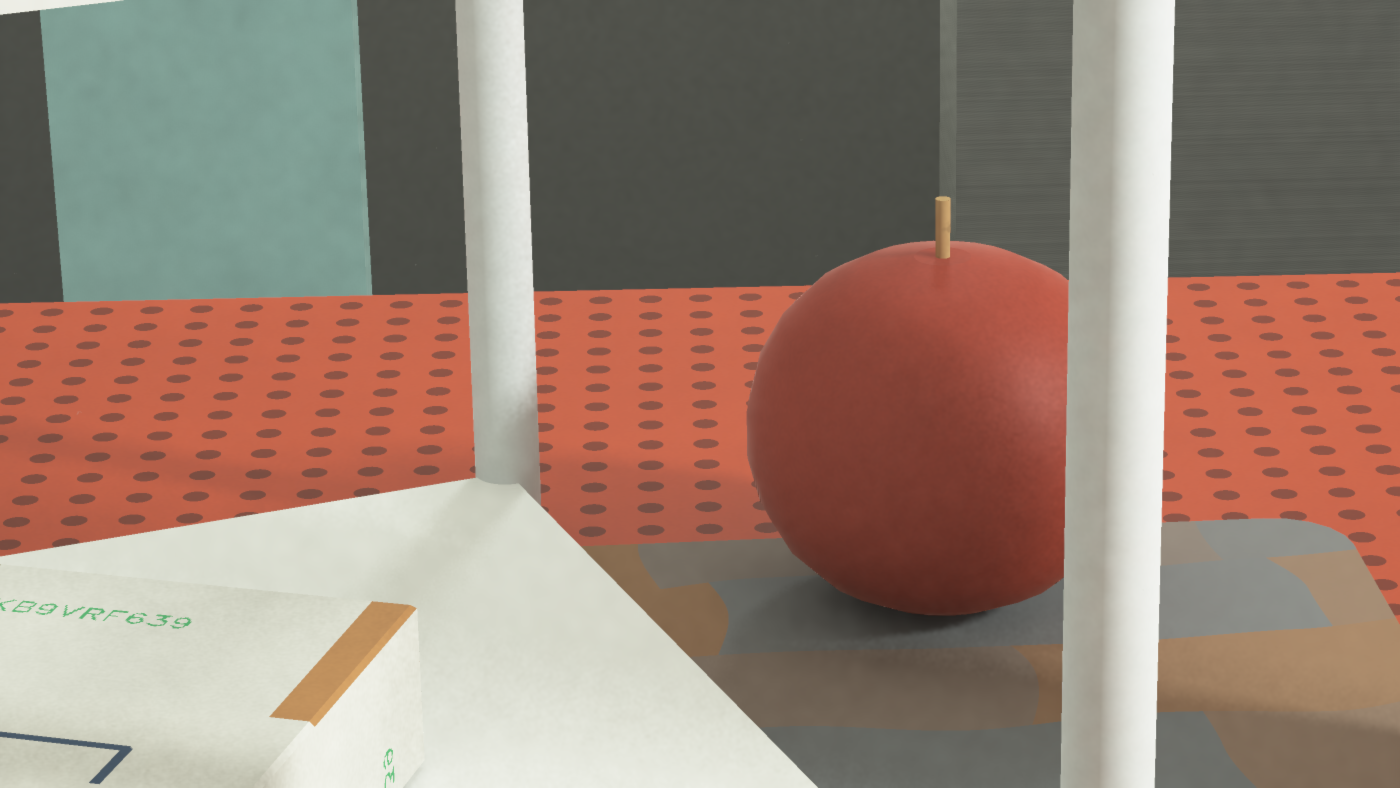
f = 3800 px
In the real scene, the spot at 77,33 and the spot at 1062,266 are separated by 40.4 inches, point to point.
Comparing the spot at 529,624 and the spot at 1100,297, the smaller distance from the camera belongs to the spot at 1100,297.
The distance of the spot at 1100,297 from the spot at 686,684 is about 6.9 inches.
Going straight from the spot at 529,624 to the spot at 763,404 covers 2.1 inches.
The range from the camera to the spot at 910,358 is 24.4 inches.
